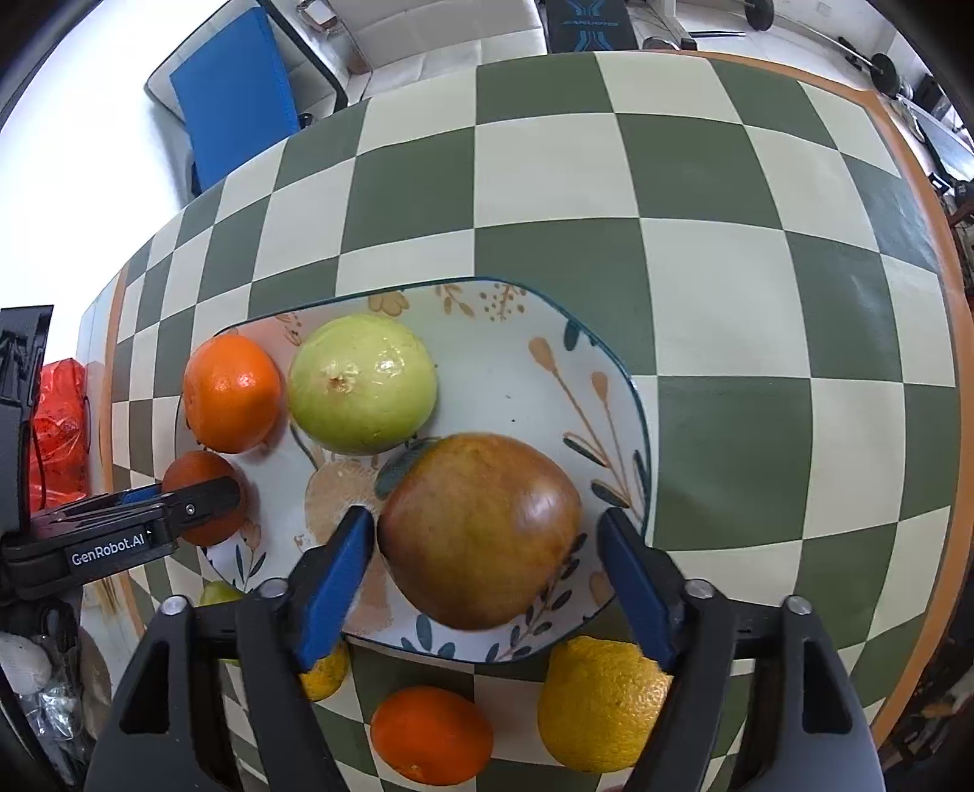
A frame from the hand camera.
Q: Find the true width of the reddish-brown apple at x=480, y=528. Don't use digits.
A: five centimetres
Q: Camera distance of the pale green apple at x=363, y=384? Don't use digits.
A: eleven centimetres
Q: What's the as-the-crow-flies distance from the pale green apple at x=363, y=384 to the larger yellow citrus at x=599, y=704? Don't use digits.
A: fourteen centimetres
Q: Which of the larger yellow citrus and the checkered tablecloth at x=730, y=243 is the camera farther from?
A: the checkered tablecloth
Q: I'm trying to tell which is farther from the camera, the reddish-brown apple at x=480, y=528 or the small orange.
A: the small orange
